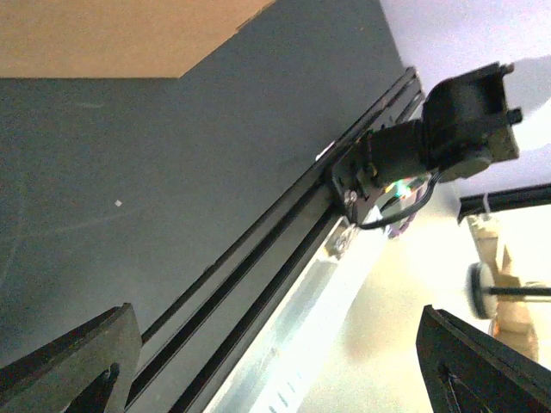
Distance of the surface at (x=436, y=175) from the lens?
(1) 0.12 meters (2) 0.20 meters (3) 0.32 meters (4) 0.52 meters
(3)
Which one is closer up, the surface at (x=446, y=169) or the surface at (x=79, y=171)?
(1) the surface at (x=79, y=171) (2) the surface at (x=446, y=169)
(1)
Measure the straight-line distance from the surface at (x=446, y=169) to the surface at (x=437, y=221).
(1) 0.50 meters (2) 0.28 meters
(2)
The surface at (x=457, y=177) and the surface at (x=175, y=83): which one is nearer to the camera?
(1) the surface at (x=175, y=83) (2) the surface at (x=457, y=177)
(1)
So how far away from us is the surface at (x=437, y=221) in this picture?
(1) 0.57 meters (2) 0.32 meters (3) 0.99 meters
(1)
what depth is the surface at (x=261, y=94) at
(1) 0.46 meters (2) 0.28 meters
(2)
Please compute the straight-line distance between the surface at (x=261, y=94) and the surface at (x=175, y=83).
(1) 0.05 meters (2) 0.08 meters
(2)
